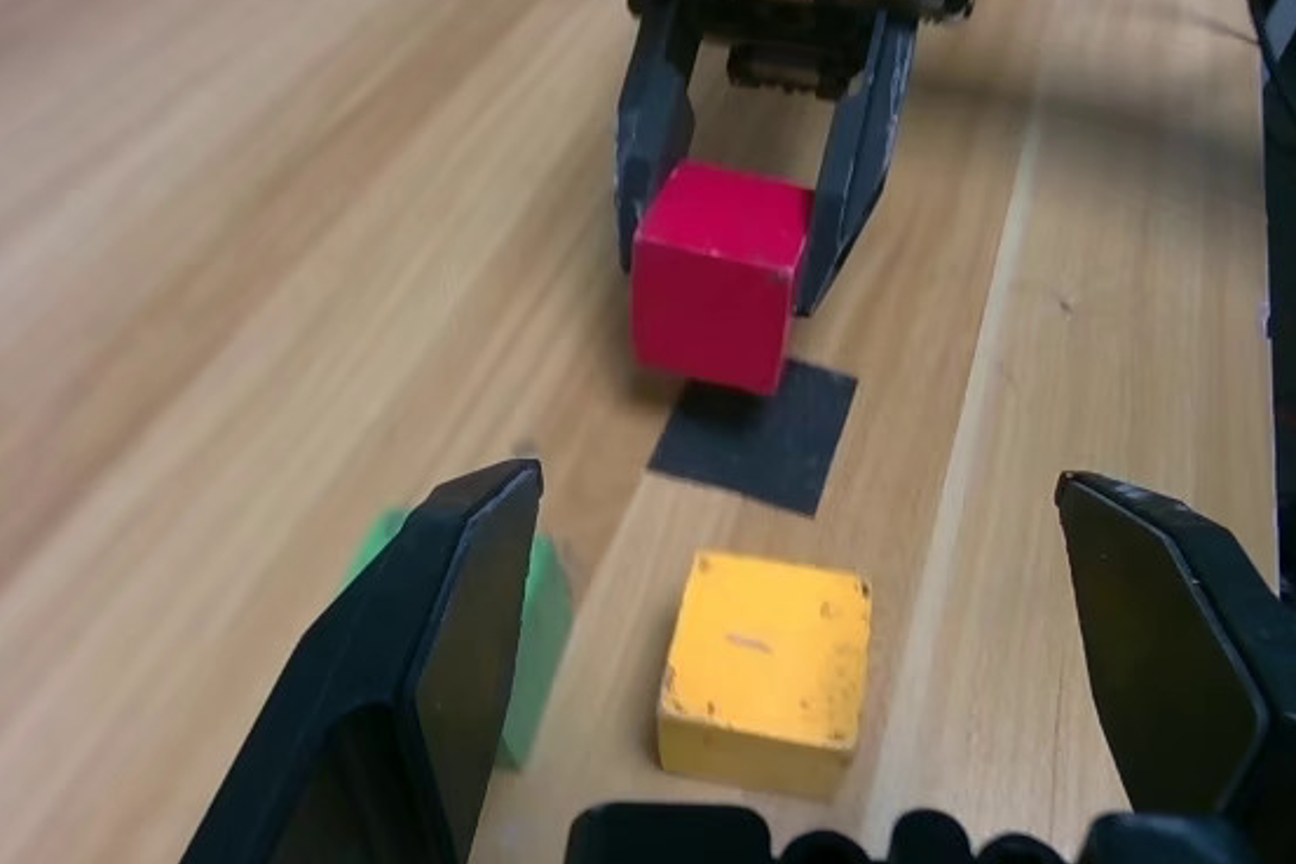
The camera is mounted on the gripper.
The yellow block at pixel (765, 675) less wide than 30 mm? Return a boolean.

False

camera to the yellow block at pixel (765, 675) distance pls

184 mm from the camera.

